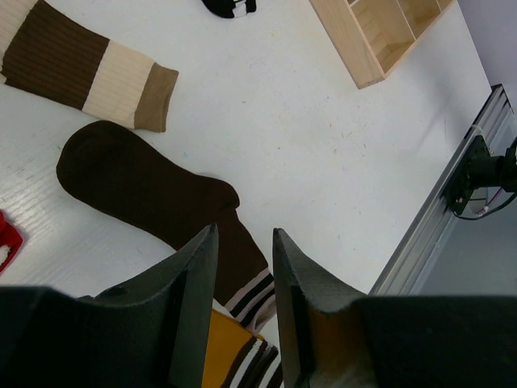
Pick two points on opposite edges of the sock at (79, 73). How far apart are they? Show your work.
Actual span ≈ 7.5 cm
Endpoints: (68, 105), (94, 33)
Span in pixels = √((94 - 68)² + (105 - 33)²) = 77 px
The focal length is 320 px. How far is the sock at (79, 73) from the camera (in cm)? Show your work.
Depth = focal length × actual span / span in pixels = 320 × 7.5 / 77 = 31.2 cm
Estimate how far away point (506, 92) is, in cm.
78.5
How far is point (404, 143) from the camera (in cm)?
56.8
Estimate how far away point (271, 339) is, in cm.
41.0
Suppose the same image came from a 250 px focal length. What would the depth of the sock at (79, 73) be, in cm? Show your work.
Depth = focal length × actual span / span in pixels = 250 × 7.5 / 77 = 24.4 cm
